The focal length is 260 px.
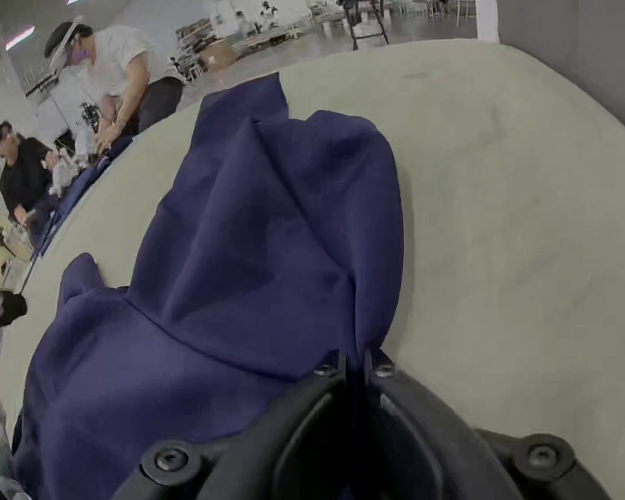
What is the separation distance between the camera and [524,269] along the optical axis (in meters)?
0.106

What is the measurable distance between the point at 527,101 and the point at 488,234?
0.720ft

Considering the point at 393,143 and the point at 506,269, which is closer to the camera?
the point at 506,269

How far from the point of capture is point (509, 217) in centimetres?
12.3

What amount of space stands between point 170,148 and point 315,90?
288 mm

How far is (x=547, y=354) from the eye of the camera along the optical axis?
0.264 feet

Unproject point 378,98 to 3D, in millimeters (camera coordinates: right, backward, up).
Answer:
(73, -263, 180)

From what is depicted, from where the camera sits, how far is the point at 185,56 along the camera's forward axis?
648.9 cm

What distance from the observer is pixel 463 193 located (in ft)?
0.477

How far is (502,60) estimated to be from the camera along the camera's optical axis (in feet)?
0.897

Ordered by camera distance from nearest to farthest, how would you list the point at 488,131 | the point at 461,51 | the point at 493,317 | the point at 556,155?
the point at 493,317
the point at 556,155
the point at 488,131
the point at 461,51

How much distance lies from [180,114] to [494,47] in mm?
838

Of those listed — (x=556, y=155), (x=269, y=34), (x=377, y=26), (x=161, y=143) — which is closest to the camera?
(x=556, y=155)

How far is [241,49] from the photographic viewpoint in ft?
19.366

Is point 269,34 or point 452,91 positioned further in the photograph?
point 269,34

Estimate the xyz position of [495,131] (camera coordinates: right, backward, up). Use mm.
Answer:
(157, -170, 105)

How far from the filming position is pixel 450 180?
0.155 m

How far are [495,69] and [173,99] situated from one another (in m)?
1.269

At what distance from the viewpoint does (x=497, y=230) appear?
123mm

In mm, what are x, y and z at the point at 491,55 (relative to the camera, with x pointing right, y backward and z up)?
(311, -297, 362)

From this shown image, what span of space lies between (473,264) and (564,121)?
0.220 meters

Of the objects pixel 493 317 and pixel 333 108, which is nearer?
pixel 493 317

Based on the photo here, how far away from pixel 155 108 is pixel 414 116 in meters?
1.166
